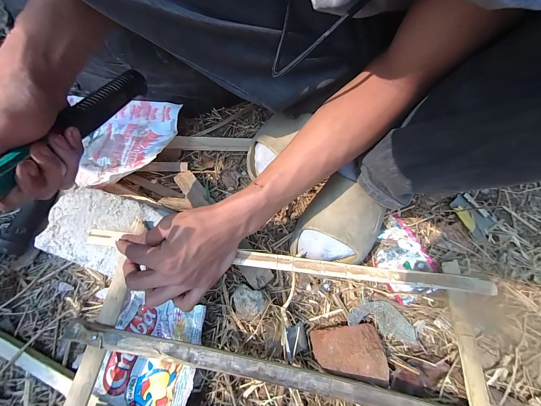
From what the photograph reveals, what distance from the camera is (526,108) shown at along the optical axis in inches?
5.35

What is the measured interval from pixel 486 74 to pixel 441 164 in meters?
0.066

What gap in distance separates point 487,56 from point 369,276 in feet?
0.803

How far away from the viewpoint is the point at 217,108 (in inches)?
19.09

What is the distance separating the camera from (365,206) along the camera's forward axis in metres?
0.328

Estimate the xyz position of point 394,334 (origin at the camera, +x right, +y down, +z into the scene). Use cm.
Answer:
(16.6, 17.6, 31.5)

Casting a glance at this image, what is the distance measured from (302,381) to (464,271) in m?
0.257

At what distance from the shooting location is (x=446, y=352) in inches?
11.96

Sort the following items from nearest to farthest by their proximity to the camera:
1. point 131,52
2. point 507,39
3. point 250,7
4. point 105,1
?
point 507,39, point 105,1, point 250,7, point 131,52

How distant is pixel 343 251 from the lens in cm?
33.4

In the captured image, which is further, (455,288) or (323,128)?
(455,288)

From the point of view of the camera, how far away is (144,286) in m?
0.241

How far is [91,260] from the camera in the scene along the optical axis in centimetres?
29.9

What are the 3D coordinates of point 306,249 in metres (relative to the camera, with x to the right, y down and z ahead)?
(0.051, 0.067, 0.338)

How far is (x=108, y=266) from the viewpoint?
0.292 metres

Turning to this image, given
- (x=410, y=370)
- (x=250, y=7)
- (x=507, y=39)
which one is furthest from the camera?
(x=410, y=370)

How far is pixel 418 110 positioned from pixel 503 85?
90 millimetres

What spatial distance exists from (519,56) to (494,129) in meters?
0.050

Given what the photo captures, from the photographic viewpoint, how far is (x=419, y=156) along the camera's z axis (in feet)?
0.681

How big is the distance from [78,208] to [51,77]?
6.59 inches

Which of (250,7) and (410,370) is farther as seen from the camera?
(410,370)

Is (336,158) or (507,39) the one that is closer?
(507,39)

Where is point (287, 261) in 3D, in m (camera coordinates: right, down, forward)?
(0.023, 0.076, 0.305)
